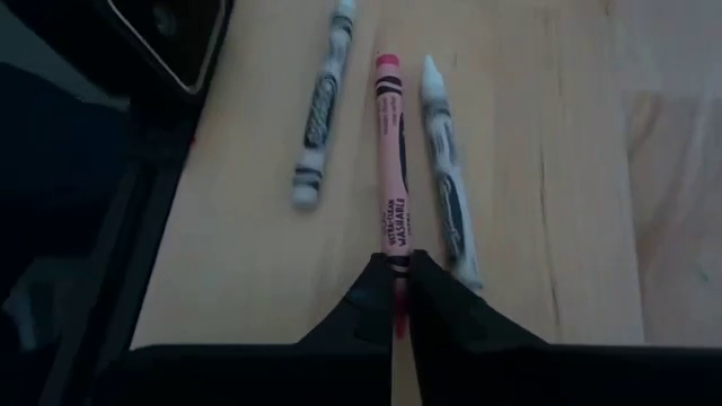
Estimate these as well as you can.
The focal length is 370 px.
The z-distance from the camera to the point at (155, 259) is 10.3 cm.
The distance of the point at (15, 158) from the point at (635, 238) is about 18.5 cm.
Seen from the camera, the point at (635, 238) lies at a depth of 10.5 cm.
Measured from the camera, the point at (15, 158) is 10.9 cm away.
